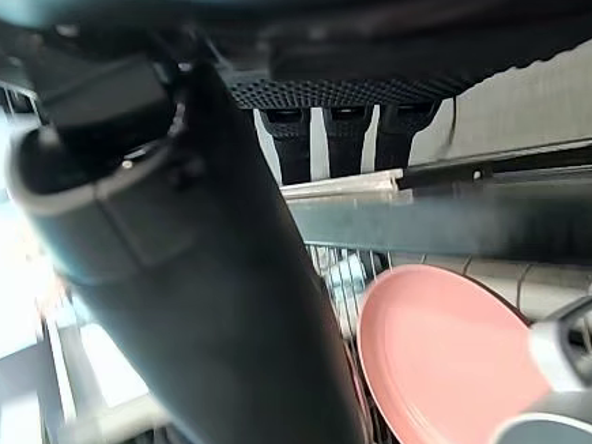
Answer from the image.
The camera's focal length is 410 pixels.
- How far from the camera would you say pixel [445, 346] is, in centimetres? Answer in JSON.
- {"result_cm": 32.1}
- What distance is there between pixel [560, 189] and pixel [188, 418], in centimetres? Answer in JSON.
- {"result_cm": 17.2}
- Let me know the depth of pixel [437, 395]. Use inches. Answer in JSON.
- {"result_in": 13.7}
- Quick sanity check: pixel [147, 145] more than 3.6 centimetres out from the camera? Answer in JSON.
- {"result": true}
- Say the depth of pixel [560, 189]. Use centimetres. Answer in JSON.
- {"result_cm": 17.0}
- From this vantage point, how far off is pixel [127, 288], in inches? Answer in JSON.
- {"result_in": 2.3}
